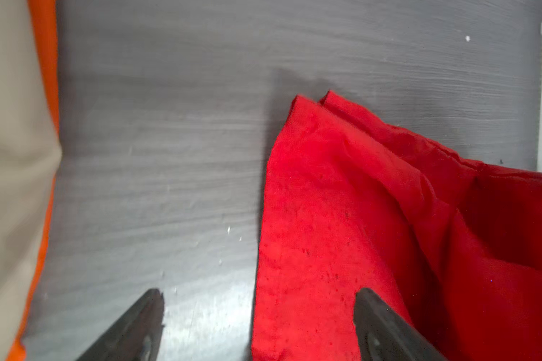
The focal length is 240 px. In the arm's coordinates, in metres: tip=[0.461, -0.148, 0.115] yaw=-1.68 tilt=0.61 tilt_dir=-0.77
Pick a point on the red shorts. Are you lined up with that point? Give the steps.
Red shorts: pixel (388, 221)
Where the gripper would land if lowered vertically: (202, 240)
Error right in the image ≈ 0.185 m
Error up in the image ≈ 0.000 m
Image right, in the arm's axes = (cos(yaw), sin(yaw)) = (cos(-1.68), sin(-1.68)) = (-0.109, -0.994)
Image up, in the arm's axes = (-sin(yaw), cos(yaw)) = (0.994, -0.109)
Move = error right × image right + error up × image up = 0.185 × (-0.109, -0.994) + 0.000 × (0.994, -0.109) = (-0.020, -0.184) m
New position = tip + move = (0.461, -0.148) + (-0.020, -0.184) = (0.441, -0.332) m
Distance to move = √((-0.020)² + (-0.184)²) = 0.185 m
Lined up (within 0.02 m)? 0.185 ≥ 0.02, so no
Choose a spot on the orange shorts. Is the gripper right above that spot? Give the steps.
Orange shorts: pixel (43, 35)
Where the gripper would land if lowered vertically: (202, 240)
Error right in the image ≈ -0.086 m
Error up in the image ≈ 0.115 m
Image right, in the arm's axes = (cos(yaw), sin(yaw)) = (cos(-1.68), sin(-1.68)) = (-0.109, -0.994)
Image up, in the arm's axes = (-sin(yaw), cos(yaw)) = (0.994, -0.109)
Move = error right × image right + error up × image up = -0.086 × (-0.109, -0.994) + 0.115 × (0.994, -0.109) = (0.124, 0.073) m
New position = tip + move = (0.461, -0.148) + (0.124, 0.073) = (0.585, -0.075) m
Distance to move = √(0.124² + 0.073²) = 0.144 m
Lined up (within 0.02 m)? 0.144 ≥ 0.02, so no
